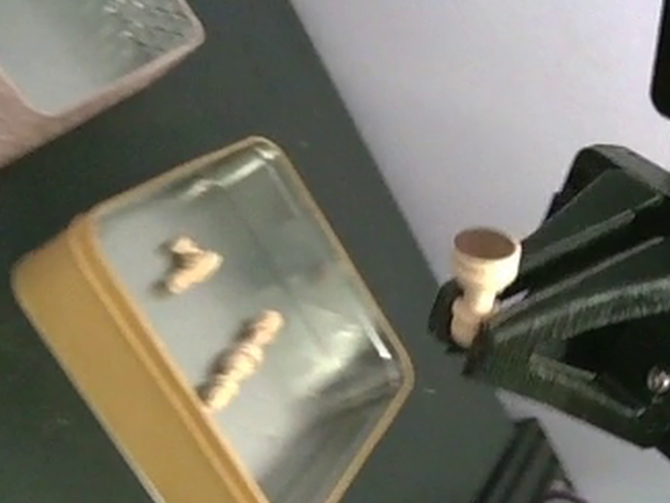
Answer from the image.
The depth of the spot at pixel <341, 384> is 53.2 cm.
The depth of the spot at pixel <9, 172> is 40.7 cm.
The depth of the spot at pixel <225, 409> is 44.9 cm.
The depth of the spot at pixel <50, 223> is 41.4 cm.
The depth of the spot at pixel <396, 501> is 54.2 cm.
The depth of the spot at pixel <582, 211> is 21.9 cm.
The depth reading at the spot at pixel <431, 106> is 76.7 cm.
